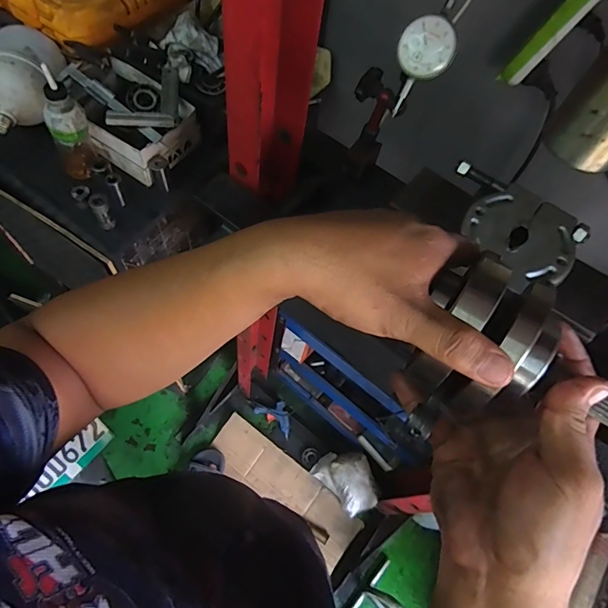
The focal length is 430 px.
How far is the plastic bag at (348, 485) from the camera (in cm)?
128.4
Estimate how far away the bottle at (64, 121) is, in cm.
65.6
